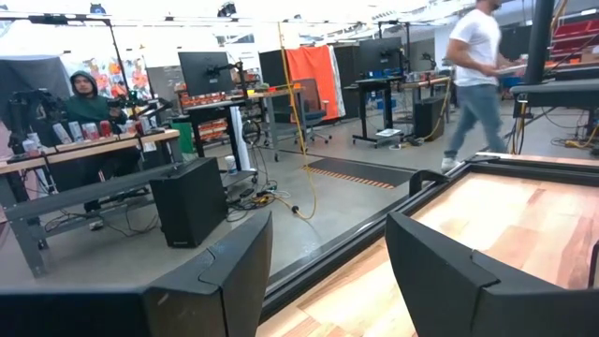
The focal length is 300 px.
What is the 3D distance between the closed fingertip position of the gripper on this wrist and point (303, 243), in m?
2.06

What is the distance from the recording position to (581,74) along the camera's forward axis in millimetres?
899

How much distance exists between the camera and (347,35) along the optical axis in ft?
17.10

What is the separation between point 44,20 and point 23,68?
2.079ft

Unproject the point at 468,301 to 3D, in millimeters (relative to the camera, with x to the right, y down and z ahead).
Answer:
(34, 27, 62)

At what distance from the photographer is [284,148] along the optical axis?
490.2 centimetres

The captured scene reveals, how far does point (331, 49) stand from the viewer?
4564 millimetres

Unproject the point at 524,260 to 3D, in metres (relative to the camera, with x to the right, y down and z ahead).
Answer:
(0.276, 0.111, 0.373)

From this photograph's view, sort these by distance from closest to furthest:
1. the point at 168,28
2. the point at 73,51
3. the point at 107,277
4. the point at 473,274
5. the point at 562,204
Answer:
the point at 473,274
the point at 562,204
the point at 107,277
the point at 73,51
the point at 168,28

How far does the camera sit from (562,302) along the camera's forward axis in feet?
0.14

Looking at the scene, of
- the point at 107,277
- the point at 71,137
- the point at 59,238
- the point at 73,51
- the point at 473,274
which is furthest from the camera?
the point at 73,51

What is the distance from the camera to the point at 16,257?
8.507 ft

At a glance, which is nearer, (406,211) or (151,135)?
(406,211)

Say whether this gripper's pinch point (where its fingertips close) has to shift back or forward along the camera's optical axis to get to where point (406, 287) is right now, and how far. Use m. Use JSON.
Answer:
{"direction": "back", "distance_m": 0.020}

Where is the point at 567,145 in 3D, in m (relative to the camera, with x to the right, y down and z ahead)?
(2.415, -0.237, 2.726)

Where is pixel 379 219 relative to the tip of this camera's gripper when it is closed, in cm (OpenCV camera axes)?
(11.6, 5.9, 38.4)

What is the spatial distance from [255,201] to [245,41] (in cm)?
351.5

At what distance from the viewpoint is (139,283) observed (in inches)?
77.26

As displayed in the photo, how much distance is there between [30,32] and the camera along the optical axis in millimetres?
3015

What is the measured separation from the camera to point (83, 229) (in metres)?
2.98

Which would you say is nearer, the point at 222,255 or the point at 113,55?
the point at 222,255

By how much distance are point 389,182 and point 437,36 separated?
3483 millimetres

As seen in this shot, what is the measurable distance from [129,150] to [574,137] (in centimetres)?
414.0

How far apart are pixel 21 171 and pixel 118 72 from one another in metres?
1.58

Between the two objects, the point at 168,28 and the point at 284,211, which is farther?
the point at 168,28

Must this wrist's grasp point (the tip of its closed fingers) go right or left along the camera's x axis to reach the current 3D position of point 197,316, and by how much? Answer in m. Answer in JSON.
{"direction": "left", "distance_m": 0.026}

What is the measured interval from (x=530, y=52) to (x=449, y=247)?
118.2cm
